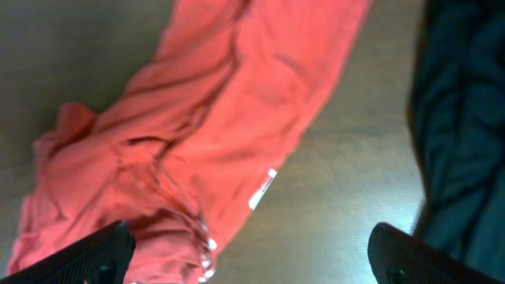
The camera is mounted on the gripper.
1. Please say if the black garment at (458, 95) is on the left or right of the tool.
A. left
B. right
B. right
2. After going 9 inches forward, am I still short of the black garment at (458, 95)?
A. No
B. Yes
A. No
